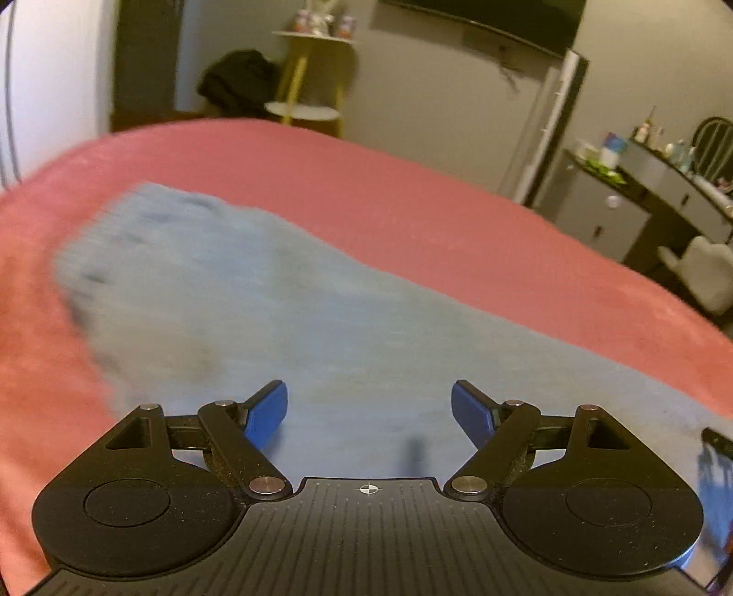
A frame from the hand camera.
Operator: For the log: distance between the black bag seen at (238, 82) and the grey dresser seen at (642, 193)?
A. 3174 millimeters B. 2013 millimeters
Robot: B. 2013 millimeters
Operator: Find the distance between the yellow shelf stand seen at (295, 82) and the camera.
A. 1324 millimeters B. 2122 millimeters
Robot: A. 1324 millimeters
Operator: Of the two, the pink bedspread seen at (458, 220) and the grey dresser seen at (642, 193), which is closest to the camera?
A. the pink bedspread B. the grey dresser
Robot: A. the pink bedspread
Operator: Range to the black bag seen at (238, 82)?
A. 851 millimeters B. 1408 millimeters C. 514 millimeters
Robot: B. 1408 millimeters
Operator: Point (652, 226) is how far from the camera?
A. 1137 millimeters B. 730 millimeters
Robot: A. 1137 millimeters
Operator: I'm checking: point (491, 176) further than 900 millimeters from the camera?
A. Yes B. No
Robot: A. Yes
